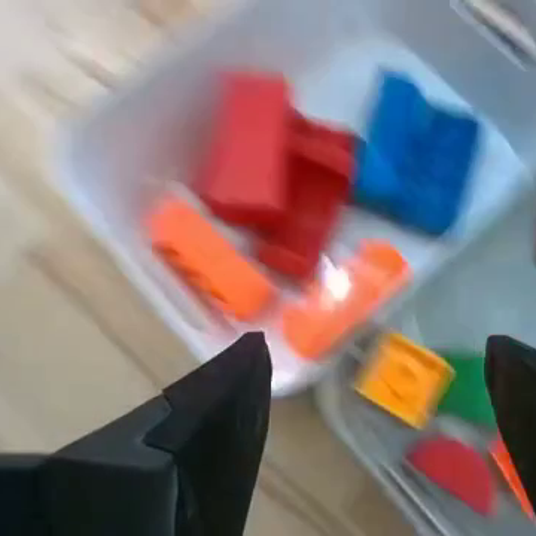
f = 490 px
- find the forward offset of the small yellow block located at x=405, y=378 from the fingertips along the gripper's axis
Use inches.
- 3.8 in in the pointing direction.
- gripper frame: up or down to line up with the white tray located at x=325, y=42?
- Move up.
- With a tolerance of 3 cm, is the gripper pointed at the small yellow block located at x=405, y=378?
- no
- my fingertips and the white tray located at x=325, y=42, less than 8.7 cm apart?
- no
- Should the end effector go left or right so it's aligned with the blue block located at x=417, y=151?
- Right for the blue block located at x=417, y=151.
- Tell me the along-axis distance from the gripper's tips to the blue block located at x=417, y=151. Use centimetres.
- 14.7 cm or so.
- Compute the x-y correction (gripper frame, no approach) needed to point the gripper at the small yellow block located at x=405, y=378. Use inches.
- Move 0.8 in right and 2.7 in down.
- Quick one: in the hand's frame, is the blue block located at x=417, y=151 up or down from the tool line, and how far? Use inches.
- You'd move 1.1 in up.
